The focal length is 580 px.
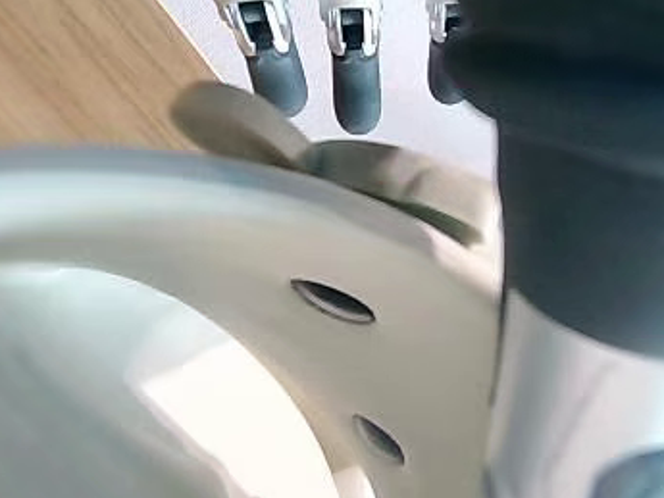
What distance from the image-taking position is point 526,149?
0.055 metres

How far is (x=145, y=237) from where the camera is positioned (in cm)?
9.0

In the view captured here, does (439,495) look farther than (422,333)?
Yes

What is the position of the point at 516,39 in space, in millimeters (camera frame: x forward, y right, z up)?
(53, 18, 21)

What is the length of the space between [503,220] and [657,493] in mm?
32

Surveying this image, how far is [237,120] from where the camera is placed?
9.2 centimetres

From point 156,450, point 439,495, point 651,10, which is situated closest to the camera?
point 651,10

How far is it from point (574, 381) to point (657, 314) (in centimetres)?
1.0

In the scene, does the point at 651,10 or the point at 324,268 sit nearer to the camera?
the point at 651,10

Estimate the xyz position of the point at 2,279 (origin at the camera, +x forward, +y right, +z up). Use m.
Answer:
(0.109, -0.058, -0.005)

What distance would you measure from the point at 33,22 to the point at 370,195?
0.262 ft

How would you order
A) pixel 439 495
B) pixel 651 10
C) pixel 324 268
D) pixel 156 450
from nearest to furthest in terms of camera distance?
pixel 651 10 < pixel 324 268 < pixel 439 495 < pixel 156 450

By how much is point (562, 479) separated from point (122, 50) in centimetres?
11.7

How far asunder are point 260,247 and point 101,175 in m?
0.024

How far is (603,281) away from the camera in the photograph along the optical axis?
52 mm

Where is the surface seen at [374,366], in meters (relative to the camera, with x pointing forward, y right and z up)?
(0.092, 0.007, -0.018)

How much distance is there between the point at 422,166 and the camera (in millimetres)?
77

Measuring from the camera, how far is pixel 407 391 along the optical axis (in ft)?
0.300

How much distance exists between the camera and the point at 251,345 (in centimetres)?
10.8

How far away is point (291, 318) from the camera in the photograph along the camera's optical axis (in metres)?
0.096

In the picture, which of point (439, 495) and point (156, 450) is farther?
point (156, 450)

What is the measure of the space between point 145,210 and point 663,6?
6.7 cm

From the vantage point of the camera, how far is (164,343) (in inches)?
5.32
